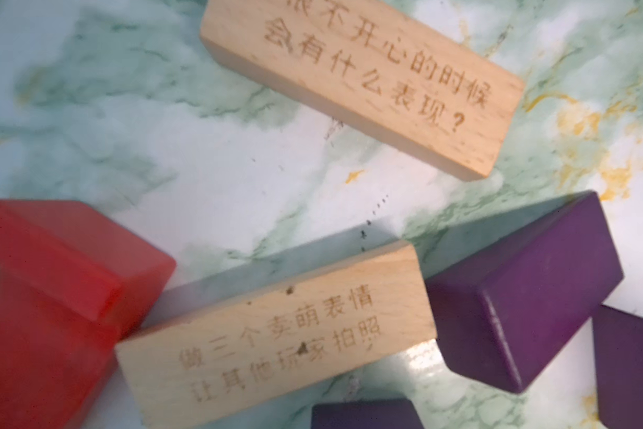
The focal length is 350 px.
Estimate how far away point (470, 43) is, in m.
0.100
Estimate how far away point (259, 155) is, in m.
0.096
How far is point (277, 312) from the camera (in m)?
0.087
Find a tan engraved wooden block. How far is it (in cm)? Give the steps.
Position in the image: (220, 359)
Edges: (132, 391), (424, 288)
Apparent size = √((424 - 132)² + (391 - 288)²) = 310 px
Actual size ≈ 7.6 cm
Depth = focal length × actual size / apparent size = 350 × 7.6 / 310 = 8.6 cm
